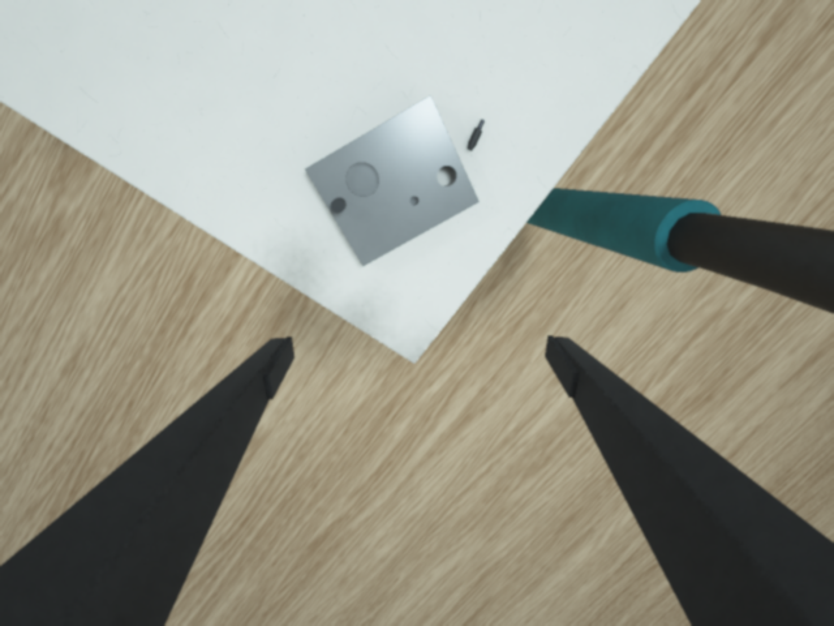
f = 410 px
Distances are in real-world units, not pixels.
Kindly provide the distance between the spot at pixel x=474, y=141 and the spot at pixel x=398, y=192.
about 10 cm

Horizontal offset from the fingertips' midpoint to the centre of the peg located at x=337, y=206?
about 6 cm

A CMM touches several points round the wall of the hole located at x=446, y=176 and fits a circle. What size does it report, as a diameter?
about 2 cm

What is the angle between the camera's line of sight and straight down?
about 20°

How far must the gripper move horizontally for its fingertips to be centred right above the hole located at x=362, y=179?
about 5 cm

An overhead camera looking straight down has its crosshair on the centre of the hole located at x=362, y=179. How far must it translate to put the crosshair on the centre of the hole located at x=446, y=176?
about 9 cm

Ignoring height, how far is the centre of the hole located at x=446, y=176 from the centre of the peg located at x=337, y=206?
about 12 cm

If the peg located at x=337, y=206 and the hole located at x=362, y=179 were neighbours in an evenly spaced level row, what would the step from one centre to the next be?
about 4 cm

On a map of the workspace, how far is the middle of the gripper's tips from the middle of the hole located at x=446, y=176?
about 8 cm

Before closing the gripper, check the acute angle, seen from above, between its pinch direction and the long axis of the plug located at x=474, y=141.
about 65°

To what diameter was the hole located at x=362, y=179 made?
about 4 cm

